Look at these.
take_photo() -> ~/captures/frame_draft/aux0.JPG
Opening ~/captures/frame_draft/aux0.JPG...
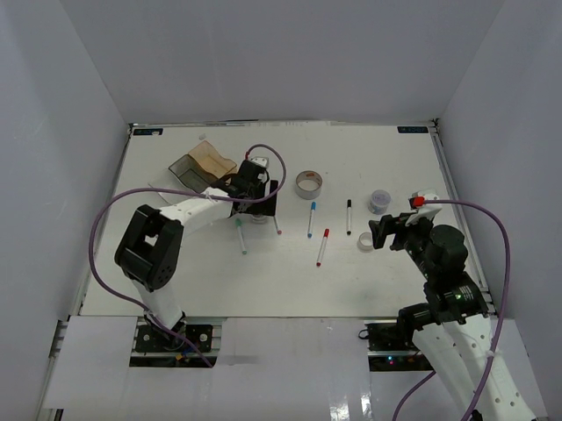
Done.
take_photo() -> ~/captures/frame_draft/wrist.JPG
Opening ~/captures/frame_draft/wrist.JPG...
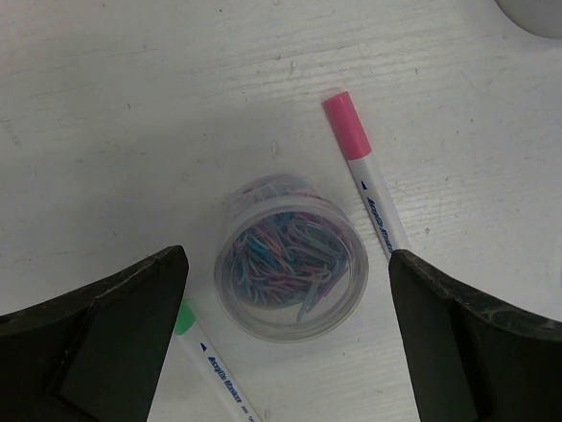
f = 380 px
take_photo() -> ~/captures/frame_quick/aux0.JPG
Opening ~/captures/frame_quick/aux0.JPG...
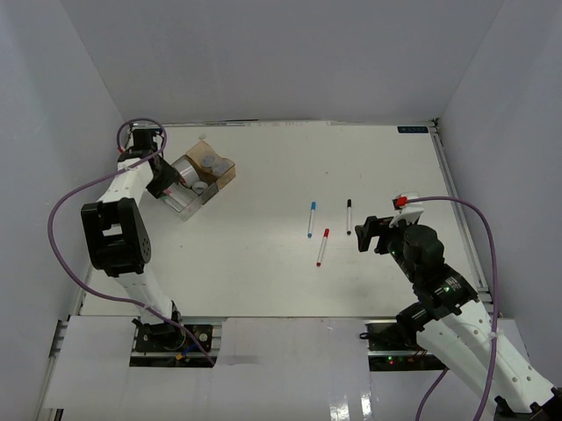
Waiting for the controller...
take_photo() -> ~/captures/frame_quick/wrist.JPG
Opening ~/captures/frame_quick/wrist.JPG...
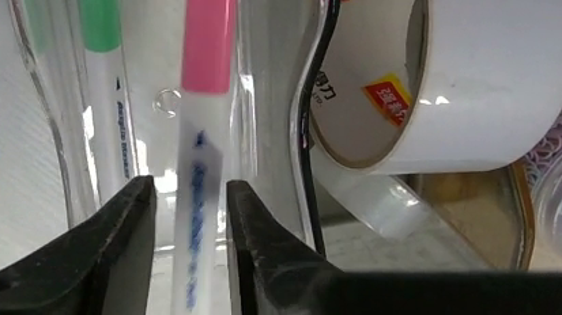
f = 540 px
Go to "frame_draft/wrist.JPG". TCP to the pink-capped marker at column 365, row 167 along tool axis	5cm
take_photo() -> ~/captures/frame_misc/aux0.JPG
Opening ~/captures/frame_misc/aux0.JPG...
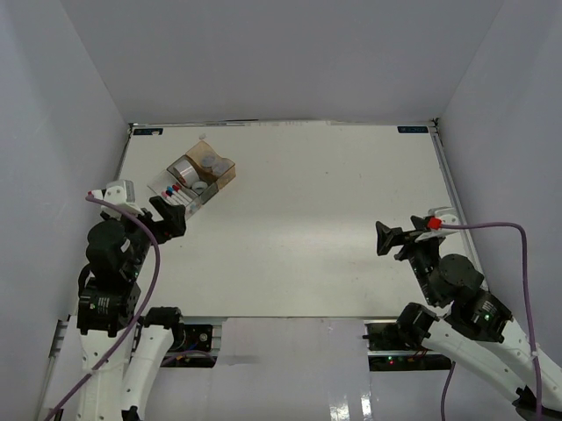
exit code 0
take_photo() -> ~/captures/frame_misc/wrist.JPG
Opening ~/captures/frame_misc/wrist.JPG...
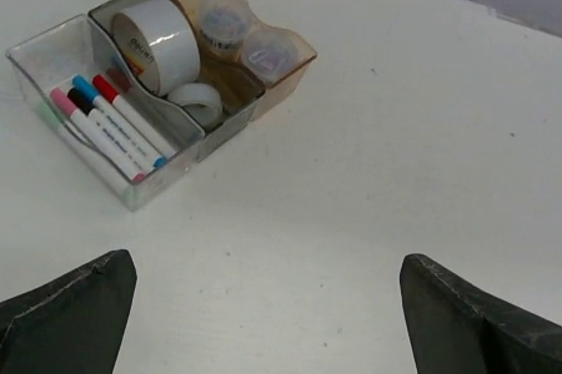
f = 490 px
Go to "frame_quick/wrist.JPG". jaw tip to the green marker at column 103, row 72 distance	7cm
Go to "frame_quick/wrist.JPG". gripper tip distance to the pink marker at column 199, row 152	1cm
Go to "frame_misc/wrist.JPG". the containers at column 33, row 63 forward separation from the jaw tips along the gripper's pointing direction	28cm
